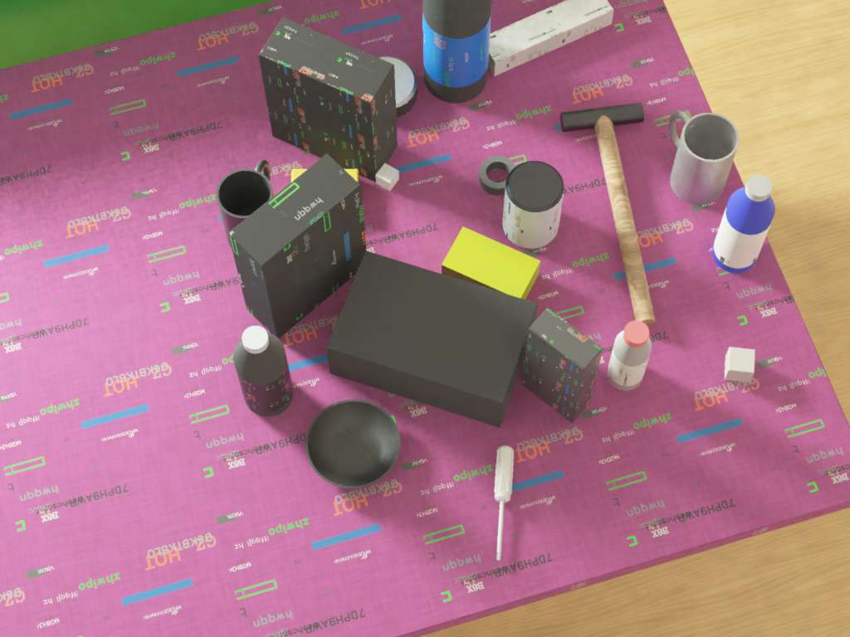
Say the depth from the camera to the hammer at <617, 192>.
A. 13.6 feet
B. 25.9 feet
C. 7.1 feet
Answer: C. 7.1 feet
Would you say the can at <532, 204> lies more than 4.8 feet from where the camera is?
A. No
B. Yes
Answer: B. Yes
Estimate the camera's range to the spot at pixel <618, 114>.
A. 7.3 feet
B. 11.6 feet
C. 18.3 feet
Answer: A. 7.3 feet
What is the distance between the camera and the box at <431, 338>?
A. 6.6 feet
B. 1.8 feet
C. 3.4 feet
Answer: A. 6.6 feet
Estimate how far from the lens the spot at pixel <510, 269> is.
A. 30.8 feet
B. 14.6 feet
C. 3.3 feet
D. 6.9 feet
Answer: D. 6.9 feet
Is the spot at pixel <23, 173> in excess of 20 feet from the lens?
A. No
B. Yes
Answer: A. No
